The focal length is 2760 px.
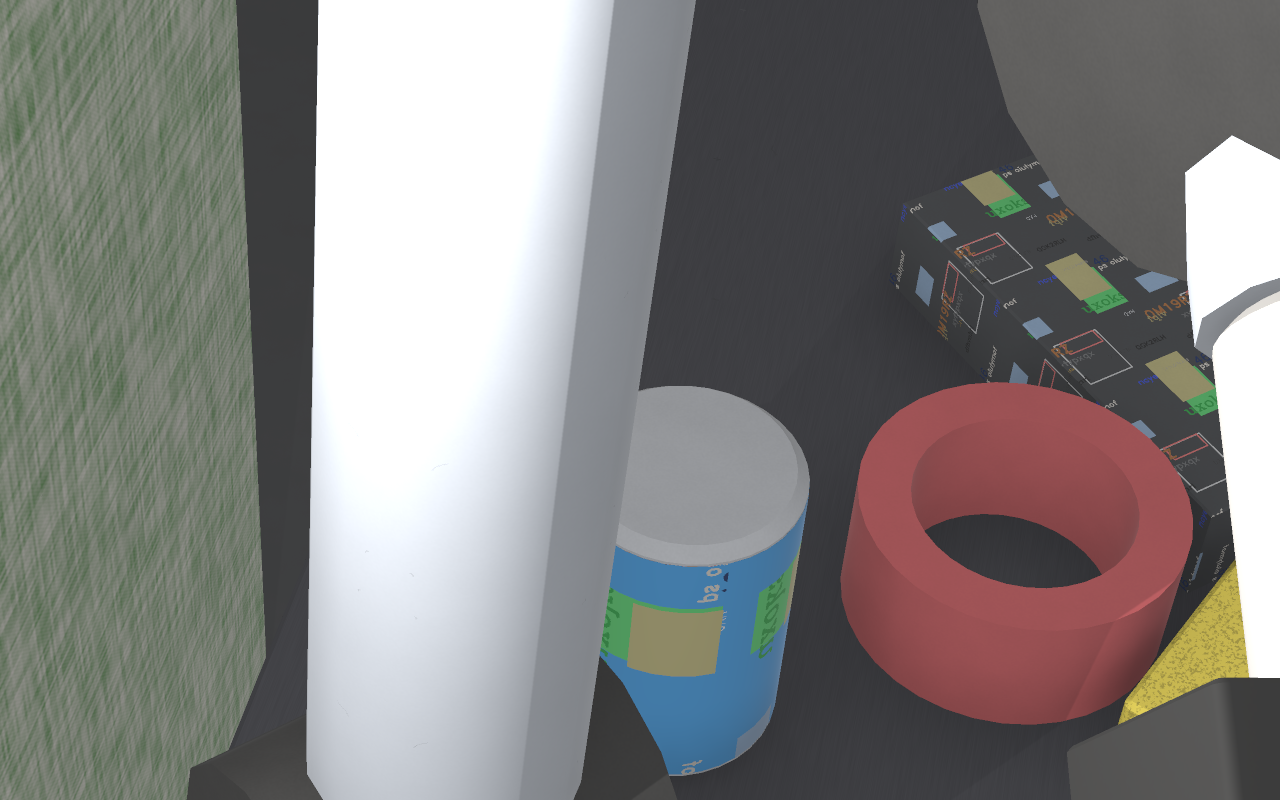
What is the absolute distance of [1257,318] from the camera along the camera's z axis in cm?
46.6

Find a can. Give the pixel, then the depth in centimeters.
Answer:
(704, 571), 80.9 centimeters

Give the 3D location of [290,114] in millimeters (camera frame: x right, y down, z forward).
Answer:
(-268, -219, 2119)

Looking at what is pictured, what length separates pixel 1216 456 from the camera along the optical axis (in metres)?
0.944

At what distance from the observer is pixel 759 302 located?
104.3cm

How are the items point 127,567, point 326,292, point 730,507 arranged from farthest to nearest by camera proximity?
point 127,567 > point 730,507 > point 326,292

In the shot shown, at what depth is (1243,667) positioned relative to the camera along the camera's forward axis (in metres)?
0.894

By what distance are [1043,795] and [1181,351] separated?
0.598ft

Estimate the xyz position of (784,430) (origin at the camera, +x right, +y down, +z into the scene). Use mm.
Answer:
(44, 9, 843)

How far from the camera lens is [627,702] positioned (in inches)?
28.29

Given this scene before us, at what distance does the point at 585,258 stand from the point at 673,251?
0.531 metres

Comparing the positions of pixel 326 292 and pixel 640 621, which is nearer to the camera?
pixel 326 292

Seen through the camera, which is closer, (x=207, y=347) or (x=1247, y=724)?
(x=1247, y=724)

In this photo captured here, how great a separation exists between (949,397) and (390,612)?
14.77 inches

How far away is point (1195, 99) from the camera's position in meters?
0.477

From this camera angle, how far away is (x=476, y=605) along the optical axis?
602 mm

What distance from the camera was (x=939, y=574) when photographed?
2.912 ft

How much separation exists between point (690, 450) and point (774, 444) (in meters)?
0.026
